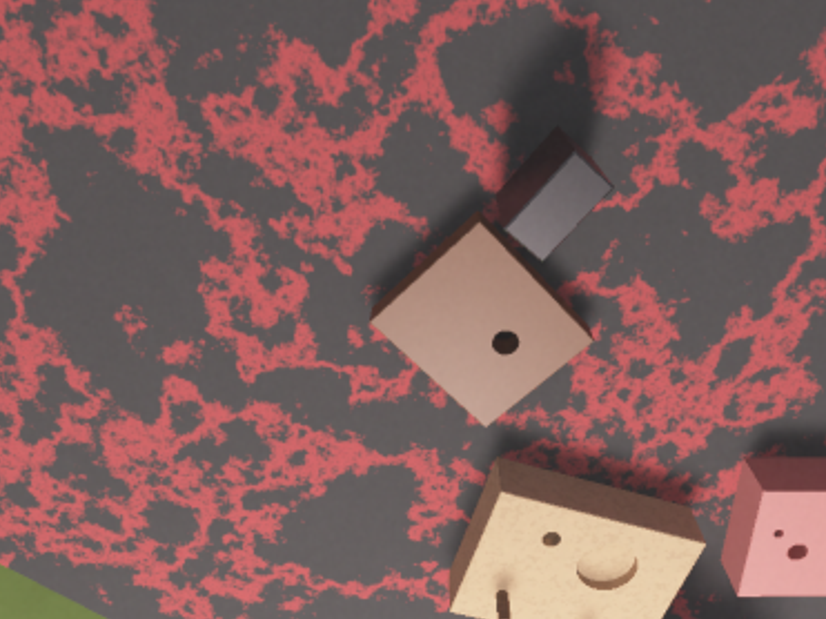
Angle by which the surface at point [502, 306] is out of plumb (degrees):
90
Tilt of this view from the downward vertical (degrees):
23
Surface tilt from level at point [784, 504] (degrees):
0
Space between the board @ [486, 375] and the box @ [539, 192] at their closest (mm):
10
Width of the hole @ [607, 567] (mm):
32
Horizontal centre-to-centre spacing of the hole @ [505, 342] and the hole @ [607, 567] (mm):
133
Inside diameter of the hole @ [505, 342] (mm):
12
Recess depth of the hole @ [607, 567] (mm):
7
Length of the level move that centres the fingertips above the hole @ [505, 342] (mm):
58
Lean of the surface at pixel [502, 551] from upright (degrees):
90
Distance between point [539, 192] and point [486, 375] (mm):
101
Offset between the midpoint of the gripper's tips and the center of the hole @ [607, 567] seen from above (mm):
191
